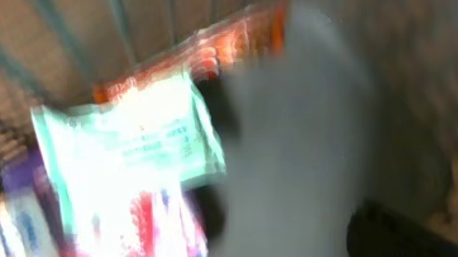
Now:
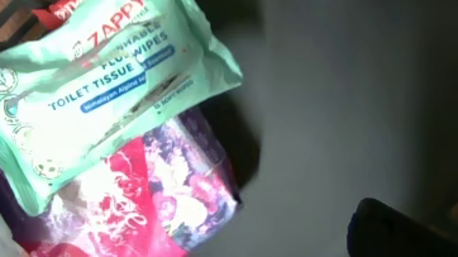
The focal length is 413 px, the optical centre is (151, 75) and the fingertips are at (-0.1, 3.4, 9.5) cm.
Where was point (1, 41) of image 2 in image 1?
[63, 100]
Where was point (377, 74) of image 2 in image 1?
[314, 184]
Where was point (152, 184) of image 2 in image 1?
[154, 228]
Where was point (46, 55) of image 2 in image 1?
[104, 125]
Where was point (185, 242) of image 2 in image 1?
out of view
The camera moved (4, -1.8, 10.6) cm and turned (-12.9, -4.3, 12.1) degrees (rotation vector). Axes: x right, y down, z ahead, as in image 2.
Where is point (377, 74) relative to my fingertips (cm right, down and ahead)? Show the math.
In image 1: (314, 184)
Lens distortion: small, but the parallax is too slight for a reliable depth
Depth: about 24.1 cm
Right of the camera = (x - centre x) * depth / focal length = (377 - 151) * 24.1 / 413 = 13.2 cm
Down from the camera = (y - centre y) * depth / focal length = (74 - 75) * 24.1 / 413 = -0.1 cm
Offset = (right, down, depth) - fingertips = (13.2, -0.1, 24.1) - (-0.1, 3.4, 9.5) = (13.3, -3.5, 14.6) cm
Between the fingers? no
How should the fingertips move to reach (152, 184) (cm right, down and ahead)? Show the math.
In image 1: (154, 228)
Lens distortion: small
With the camera's turn undone = (154, 228) rotated by (12.9, 4.3, -12.1) degrees = (205, 123)
Shift in y = 123 - 184 = -61 px
Pixels from centre = 123 - 75 = 48 px
Depth = (focal length * move down - pixels from centre * move ahead) / shift = (413 * (-1.8) - 48 * 10.6) / (-61) = (-743.4 - 508.8) / (-61) = -1252.2 / (-61) = 20.5 cm
Right of the camera = (x - centre x) * depth / focal length = (152 - 151) * 20.5 / 413 = 0.0 cm
Down from the camera = (y - centre y) * depth / focal length = (184 - 75) * 20.5 / 413 = 5.4 cm
Offset = (right, down, depth) - fingertips = (0.0, 5.4, 20.5) - (-0.1, 3.4, 9.5) = (0.1, 2.0, 11.0) cm
Between the fingers? no
